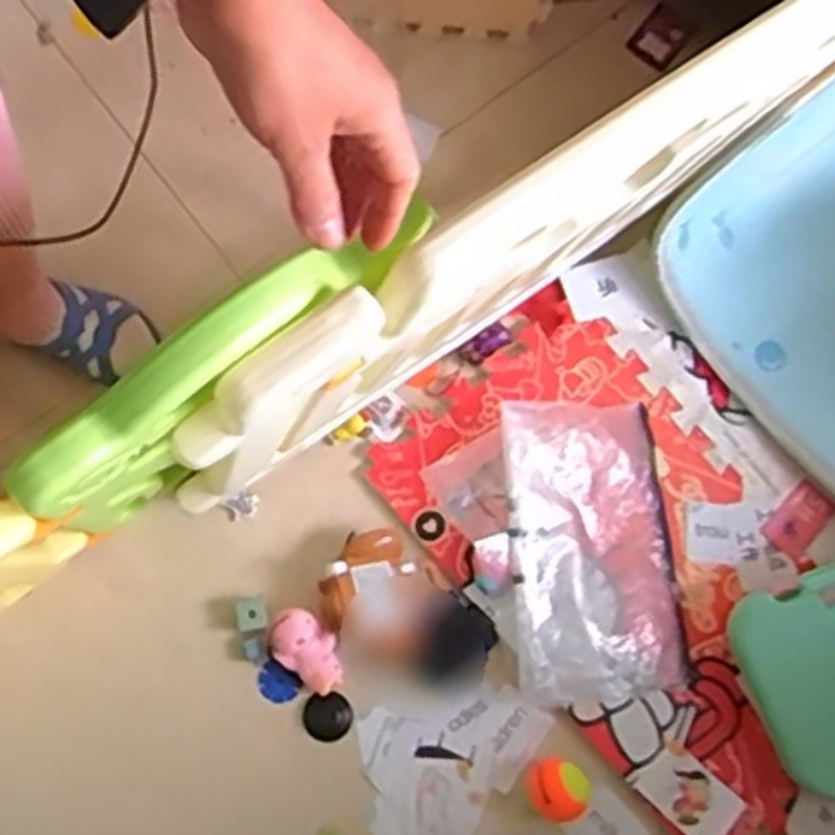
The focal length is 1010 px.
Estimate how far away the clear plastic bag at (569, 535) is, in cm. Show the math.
Endpoints: (553, 401), (553, 706)
Physical span ≈ 34.0 cm
Span in pixels = 706 - 401 = 305 px
Distance = focal length × physical span / span in pixels = 1010 × 34.0 / 305 = 112.6 cm
